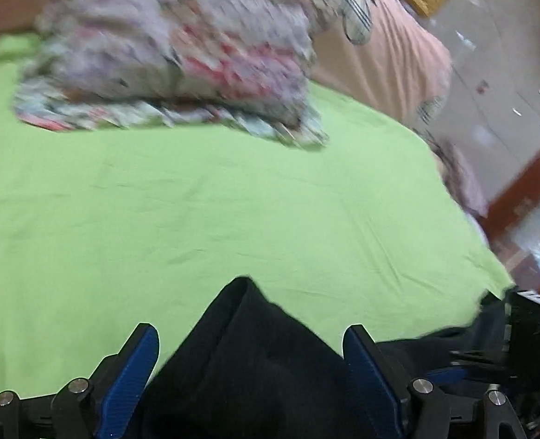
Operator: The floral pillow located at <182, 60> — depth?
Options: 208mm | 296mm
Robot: 296mm
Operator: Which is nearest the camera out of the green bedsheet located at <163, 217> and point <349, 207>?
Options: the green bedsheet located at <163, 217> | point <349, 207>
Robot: the green bedsheet located at <163, 217>
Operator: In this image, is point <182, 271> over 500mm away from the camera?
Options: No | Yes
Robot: No
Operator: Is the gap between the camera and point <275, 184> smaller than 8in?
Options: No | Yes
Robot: No
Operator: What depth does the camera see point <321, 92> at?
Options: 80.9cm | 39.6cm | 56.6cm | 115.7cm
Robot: 56.6cm
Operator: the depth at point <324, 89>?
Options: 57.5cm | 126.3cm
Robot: 57.5cm
